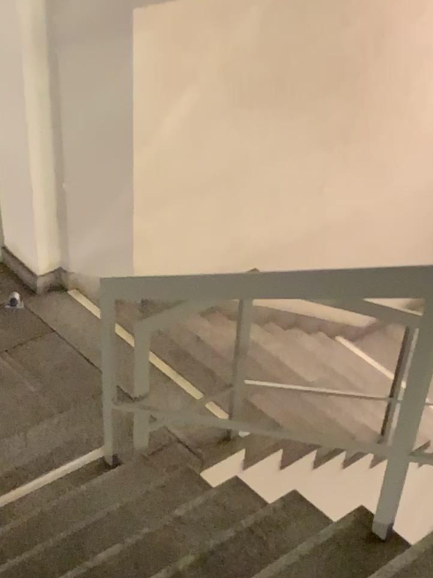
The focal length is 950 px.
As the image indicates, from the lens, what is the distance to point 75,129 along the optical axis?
5.02m

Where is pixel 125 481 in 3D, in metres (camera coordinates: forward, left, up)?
(3.85, 0.37, -0.78)

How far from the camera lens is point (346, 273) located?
257 cm

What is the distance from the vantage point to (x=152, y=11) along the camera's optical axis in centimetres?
495

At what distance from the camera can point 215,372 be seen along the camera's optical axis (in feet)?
14.2

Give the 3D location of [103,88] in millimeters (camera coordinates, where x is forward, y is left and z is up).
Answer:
(4900, 559, 985)

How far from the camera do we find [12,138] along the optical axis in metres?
4.91

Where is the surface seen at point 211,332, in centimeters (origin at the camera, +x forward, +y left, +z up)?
(445, 2, -20)

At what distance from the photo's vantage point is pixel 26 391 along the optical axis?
468 centimetres

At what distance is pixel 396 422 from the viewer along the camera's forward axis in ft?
8.01

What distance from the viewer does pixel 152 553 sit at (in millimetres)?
3082

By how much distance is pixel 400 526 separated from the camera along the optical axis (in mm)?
2552
